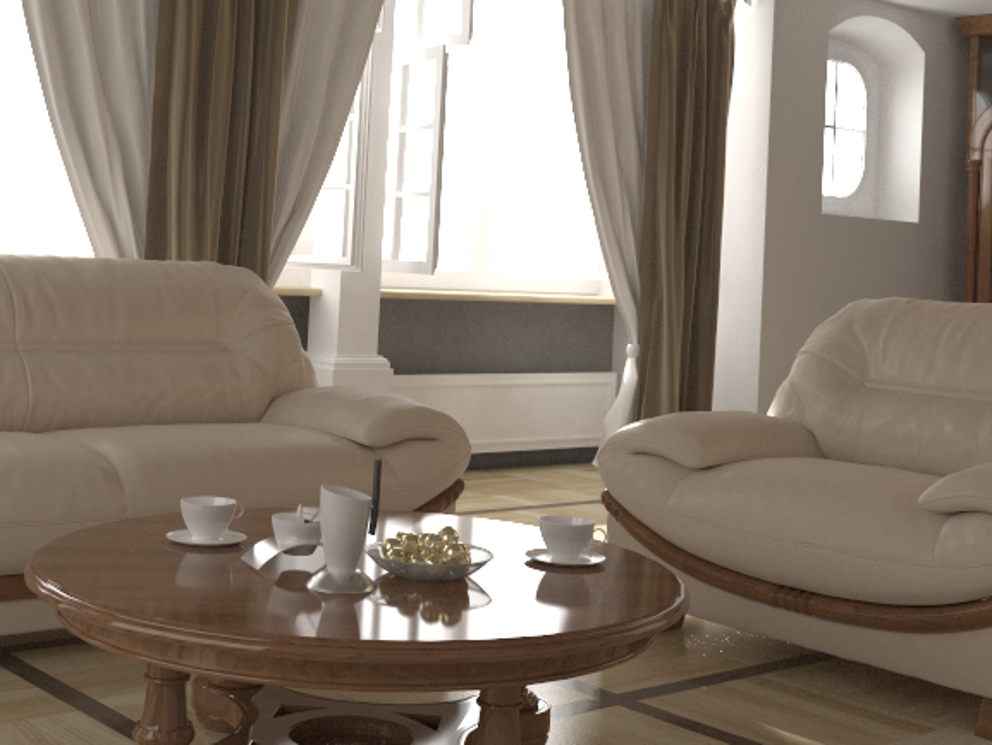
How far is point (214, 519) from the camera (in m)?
2.818
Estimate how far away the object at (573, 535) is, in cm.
283.1
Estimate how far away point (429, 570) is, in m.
2.635
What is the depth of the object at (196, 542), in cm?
284.6
